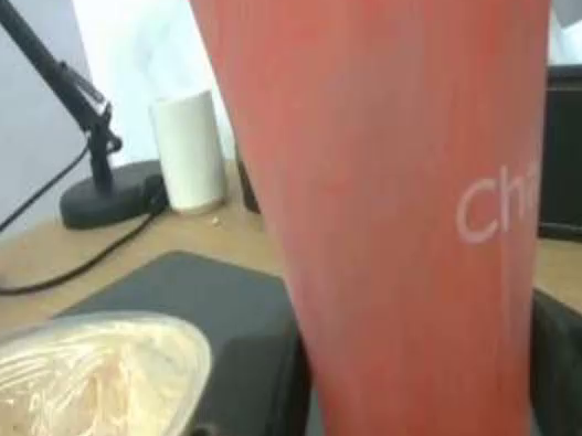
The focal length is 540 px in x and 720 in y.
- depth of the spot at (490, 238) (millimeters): 83
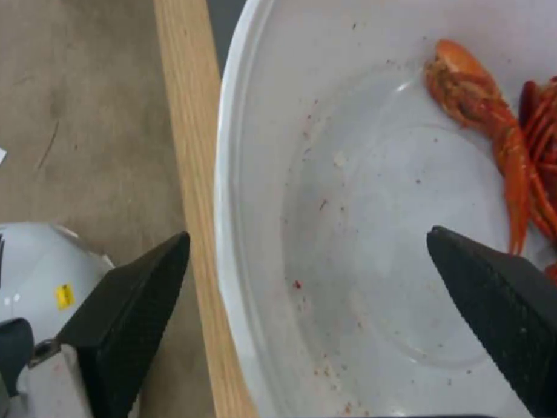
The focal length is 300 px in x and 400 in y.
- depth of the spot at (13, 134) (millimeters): 1026
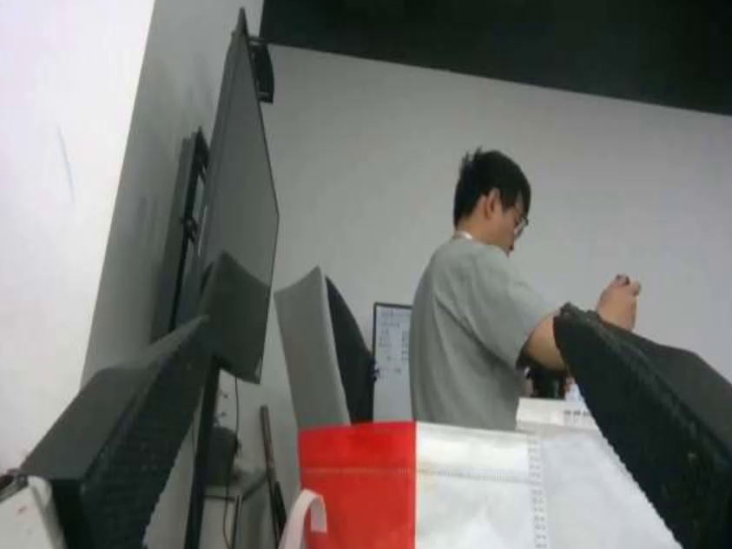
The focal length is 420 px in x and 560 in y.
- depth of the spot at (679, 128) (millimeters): 3392
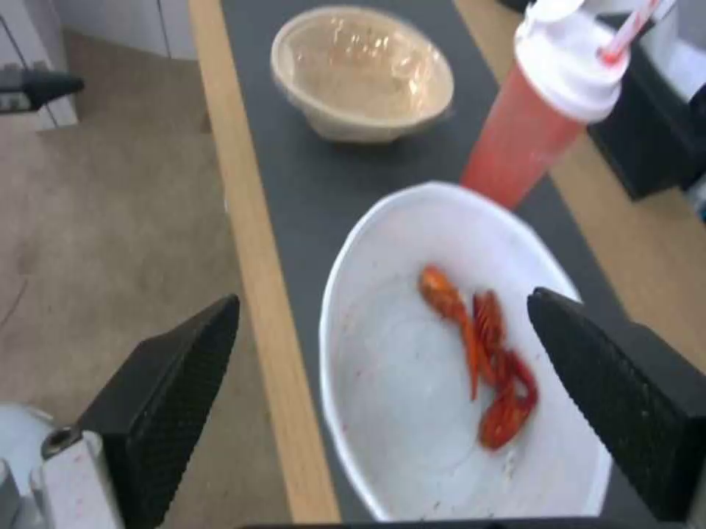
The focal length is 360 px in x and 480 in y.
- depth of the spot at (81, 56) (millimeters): 1354
